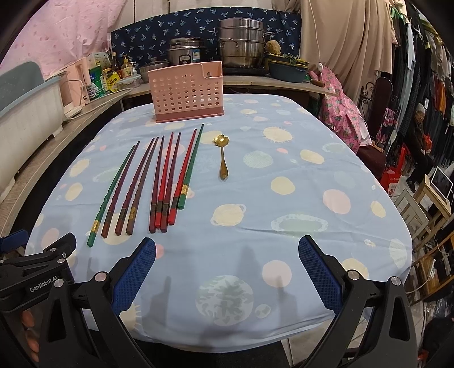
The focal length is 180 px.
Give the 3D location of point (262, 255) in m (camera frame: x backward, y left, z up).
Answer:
(-0.170, -0.035, -0.067)

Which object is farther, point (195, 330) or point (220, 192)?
point (220, 192)

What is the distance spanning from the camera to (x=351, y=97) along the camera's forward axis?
1.023 m

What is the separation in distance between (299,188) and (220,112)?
30.9cm

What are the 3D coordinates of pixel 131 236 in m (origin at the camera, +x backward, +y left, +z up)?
(-0.186, 0.117, -0.057)

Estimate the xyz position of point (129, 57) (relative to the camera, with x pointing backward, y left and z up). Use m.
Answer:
(-0.913, 0.772, 1.039)

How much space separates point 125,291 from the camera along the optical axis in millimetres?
64

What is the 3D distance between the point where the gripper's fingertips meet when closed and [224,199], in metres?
0.101

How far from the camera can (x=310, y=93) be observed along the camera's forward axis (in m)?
0.843

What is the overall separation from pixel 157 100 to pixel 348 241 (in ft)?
1.603

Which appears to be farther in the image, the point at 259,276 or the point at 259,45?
the point at 259,45

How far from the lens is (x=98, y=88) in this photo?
2.088 feet

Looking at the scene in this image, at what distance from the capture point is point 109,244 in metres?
0.175

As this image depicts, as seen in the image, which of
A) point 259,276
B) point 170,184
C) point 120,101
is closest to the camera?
point 259,276

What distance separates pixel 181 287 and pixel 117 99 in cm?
70.9

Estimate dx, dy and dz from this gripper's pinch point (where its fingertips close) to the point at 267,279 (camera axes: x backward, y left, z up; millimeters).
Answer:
(-22, -37, -49)

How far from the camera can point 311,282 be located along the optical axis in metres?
0.144

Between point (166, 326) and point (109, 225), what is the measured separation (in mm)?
151

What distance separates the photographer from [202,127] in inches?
14.56

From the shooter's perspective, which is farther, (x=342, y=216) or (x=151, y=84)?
(x=151, y=84)

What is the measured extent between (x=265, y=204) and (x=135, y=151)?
27.6 cm

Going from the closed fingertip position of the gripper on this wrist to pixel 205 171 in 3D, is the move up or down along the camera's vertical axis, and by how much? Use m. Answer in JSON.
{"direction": "up", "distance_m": 0.066}

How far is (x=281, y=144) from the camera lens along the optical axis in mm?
323

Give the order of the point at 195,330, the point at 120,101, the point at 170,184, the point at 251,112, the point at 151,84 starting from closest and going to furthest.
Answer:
the point at 195,330
the point at 170,184
the point at 151,84
the point at 251,112
the point at 120,101

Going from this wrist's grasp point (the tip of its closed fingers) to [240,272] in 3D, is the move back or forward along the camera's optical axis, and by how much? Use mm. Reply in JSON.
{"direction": "forward", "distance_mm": 28}

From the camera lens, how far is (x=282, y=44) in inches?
34.97

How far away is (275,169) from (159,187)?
177mm
